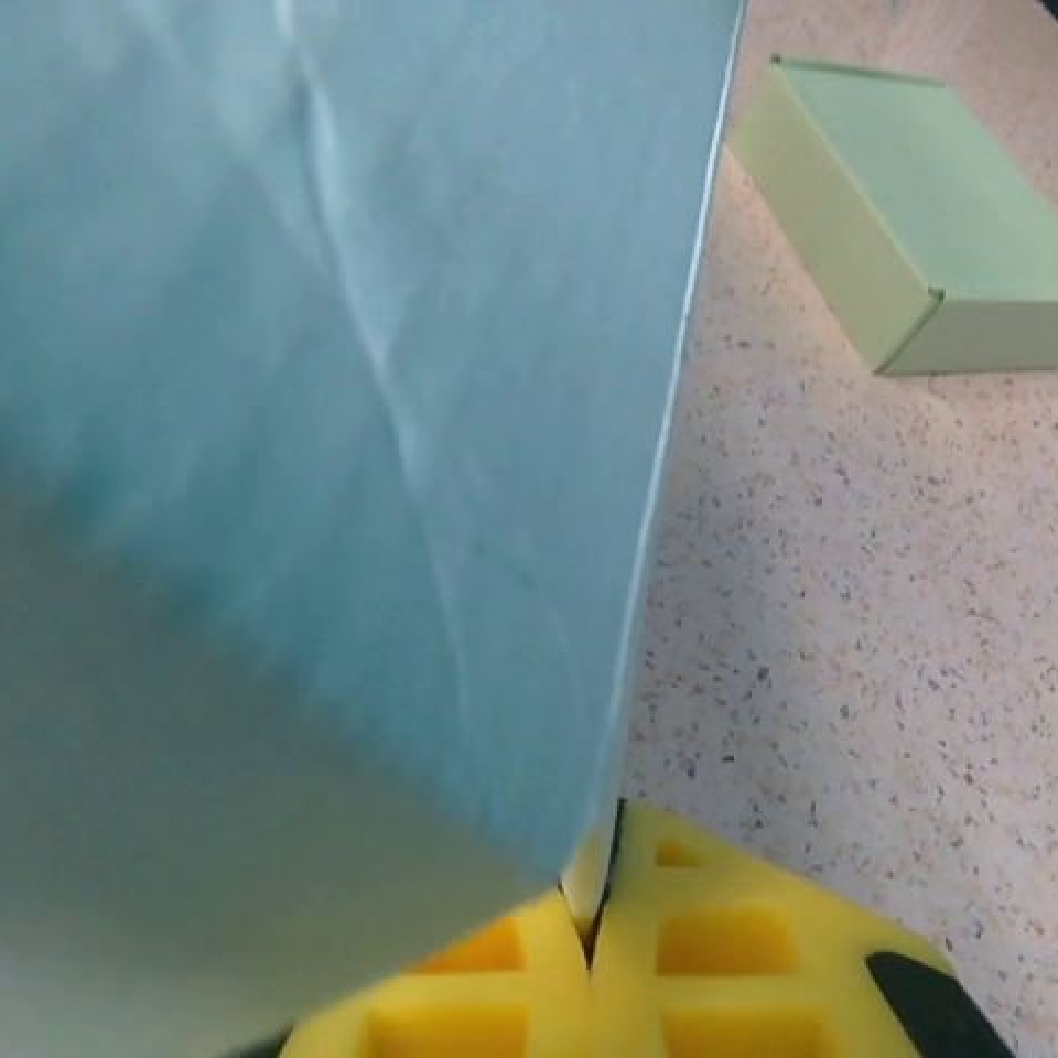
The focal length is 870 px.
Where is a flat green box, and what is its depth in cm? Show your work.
Position in the image: (929, 210)
Opposite edges: (771, 60), (1028, 368)
Span in the image = √((1028 - 771)² + (368 - 60)²) = 401 px
True span ≈ 17.1 cm
Depth = focal length × true span / span in the image = 870 × 17.1 / 401 = 37.1 cm
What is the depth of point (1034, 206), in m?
0.367
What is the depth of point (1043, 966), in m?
0.221
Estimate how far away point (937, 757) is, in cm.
24.7
